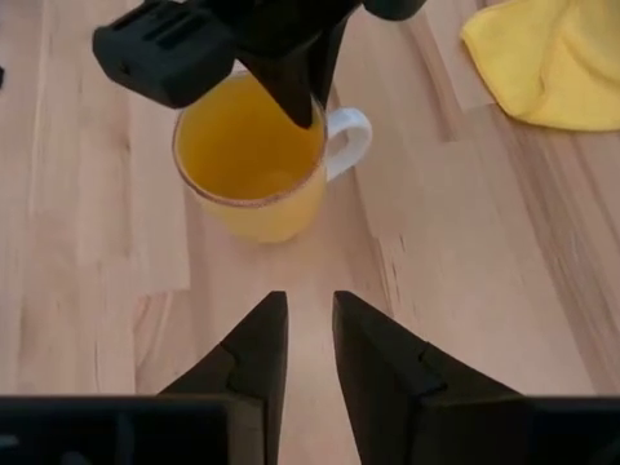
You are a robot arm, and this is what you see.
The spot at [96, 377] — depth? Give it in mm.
288 mm or so.
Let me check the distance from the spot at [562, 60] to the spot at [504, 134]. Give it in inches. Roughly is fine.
Roughly 3 in in a straight line.
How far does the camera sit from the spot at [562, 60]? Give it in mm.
Estimated at 348 mm.
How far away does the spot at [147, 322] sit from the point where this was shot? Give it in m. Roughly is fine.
Estimated at 0.30 m.
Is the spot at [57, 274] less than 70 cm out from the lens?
yes
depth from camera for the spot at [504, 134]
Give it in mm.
The spot at [504, 134] sits about 338 mm away.
